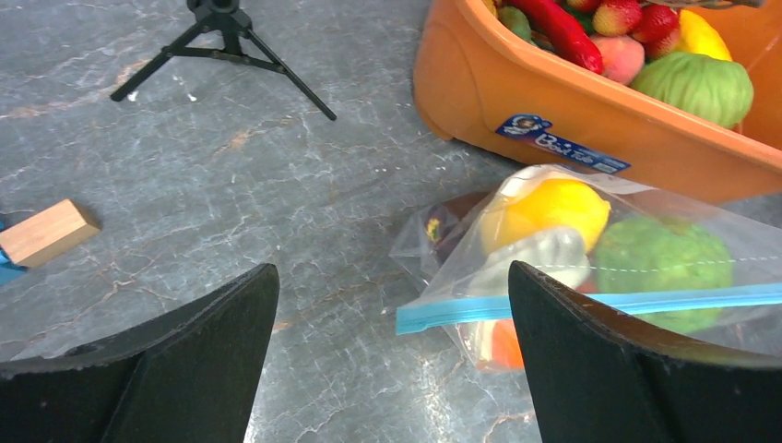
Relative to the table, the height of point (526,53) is 0.164 m.
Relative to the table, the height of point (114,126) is 0.000 m.
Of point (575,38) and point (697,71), point (575,38) is lower.
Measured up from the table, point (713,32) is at 0.077 m.
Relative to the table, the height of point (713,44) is 0.080 m.
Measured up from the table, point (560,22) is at 0.078 m.
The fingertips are 0.205 m off the table.
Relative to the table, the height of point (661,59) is 0.087 m.
